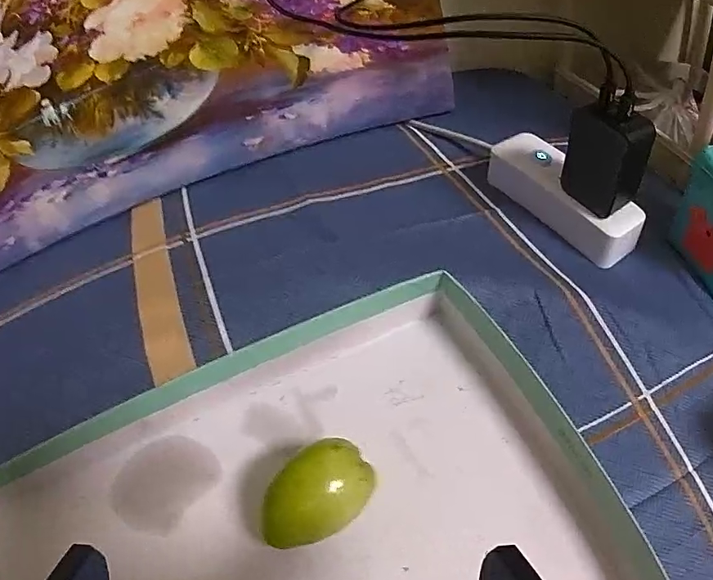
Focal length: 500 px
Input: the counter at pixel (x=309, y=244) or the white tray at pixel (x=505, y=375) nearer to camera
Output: The white tray.
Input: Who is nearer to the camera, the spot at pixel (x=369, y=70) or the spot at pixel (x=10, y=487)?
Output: The spot at pixel (x=10, y=487).
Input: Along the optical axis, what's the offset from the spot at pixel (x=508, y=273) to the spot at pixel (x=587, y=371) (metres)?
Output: -0.048 m.
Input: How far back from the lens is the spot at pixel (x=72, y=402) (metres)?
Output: 0.250 m.
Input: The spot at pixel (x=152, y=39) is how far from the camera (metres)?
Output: 0.320 m.
